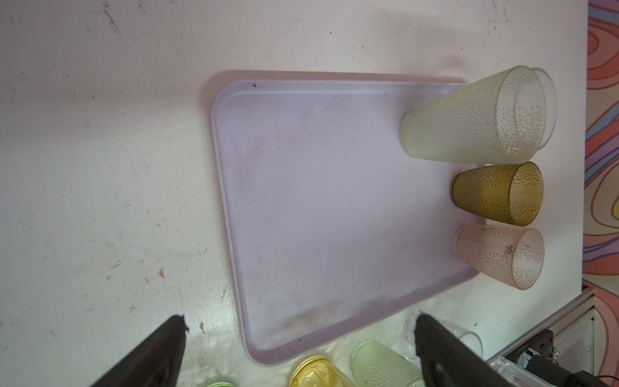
**Is the spot at (395, 154) farther from the camera than the spot at (267, 90), or is it the other way around? Answer in a sentence.**
My answer is the spot at (395, 154).

**Is the spot at (179, 342) farther from the camera than the spot at (300, 376), or is it the other way around? Answer in a sentence.**
My answer is the spot at (300, 376).

**Is the spot at (99, 7) farther from the camera than the spot at (483, 95), or is it the other way around? Answer in a sentence.**
My answer is the spot at (483, 95).

**Depth to the spot at (130, 162), please. Round it. Tell me briefly.**
Looks like 0.19 m.

